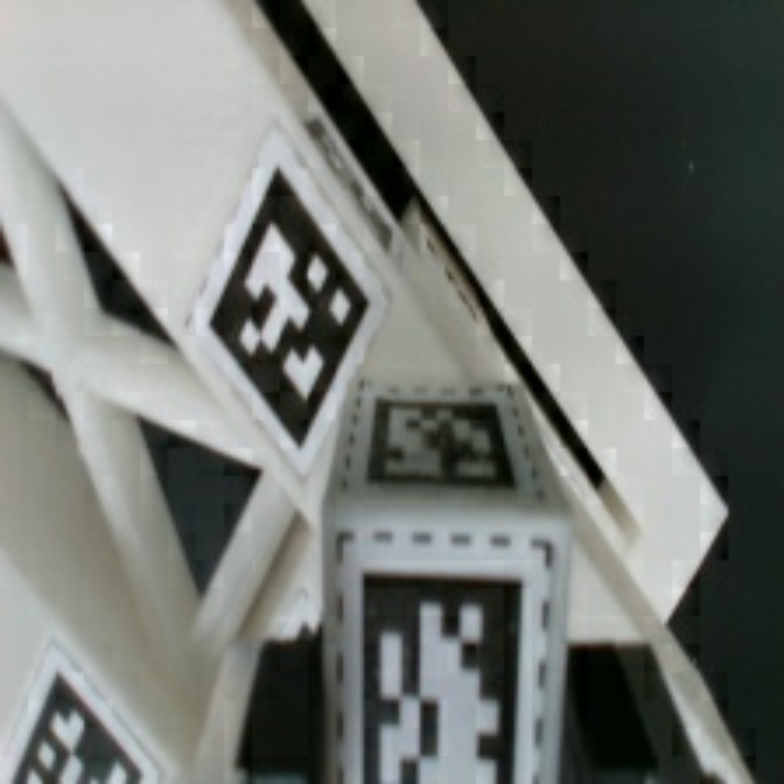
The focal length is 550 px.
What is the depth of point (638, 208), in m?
0.184
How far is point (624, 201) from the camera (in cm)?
18.4
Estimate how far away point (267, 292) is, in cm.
9.4
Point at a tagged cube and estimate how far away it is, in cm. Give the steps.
Position in the image: (446, 533)
Endpoints: (327, 584), (565, 584)
Size in the image = 565 - 327 = 238 px
Real size ≈ 2.8 cm
Depth = focal length · real size / size in the image = 550 · 2.8 / 238 = 6.5 cm
